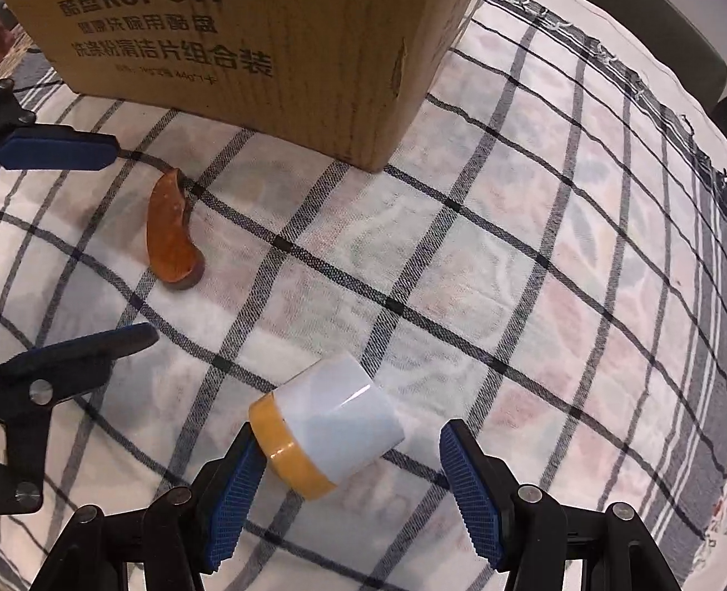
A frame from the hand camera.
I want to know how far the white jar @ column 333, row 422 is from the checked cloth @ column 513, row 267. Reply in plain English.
About 0.11 m apart.

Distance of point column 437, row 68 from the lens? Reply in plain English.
0.18 m from the camera.

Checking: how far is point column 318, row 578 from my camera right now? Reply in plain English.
The camera is 0.11 m from point column 318, row 578.

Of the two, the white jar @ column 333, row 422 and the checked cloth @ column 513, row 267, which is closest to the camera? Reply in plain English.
The closer one is the white jar.

